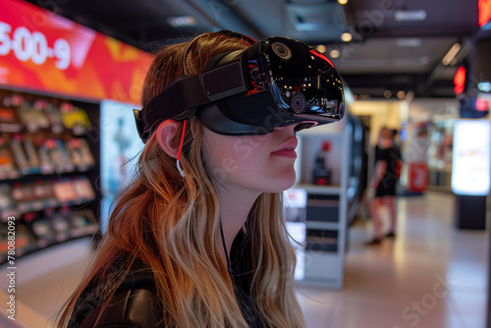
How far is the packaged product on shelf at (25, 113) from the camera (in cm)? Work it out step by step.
Edges: (14, 94), (35, 131)
Actual size ~ 38.8 cm
Apparent size = sqrt((35 - 14)**2 + (131 - 94)**2) = 43 px
Focal length ~ 370 px
Depth = focal length * actual size / apparent size = 370 * 38.8 / 43 = 333.9 cm
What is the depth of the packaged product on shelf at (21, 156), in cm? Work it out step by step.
Edges: (14, 134), (25, 174)
Actual size ~ 37.3 cm
Apparent size = sqrt((25 - 14)**2 + (174 - 134)**2) = 41 px
Depth = focal length * actual size / apparent size = 370 * 37.3 / 41 = 336.6 cm
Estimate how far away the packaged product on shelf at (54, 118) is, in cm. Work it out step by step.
Edges: (49, 102), (60, 133)
Actual size ~ 32.6 cm
Apparent size = sqrt((60 - 49)**2 + (133 - 102)**2) = 33 px
Depth = focal length * actual size / apparent size = 370 * 32.6 / 33 = 365.5 cm
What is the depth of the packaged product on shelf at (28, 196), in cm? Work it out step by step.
Edges: (19, 184), (31, 211)
Actual size ~ 27.1 cm
Apparent size = sqrt((31 - 19)**2 + (211 - 184)**2) = 30 px
Depth = focal length * actual size / apparent size = 370 * 27.1 / 30 = 334.2 cm
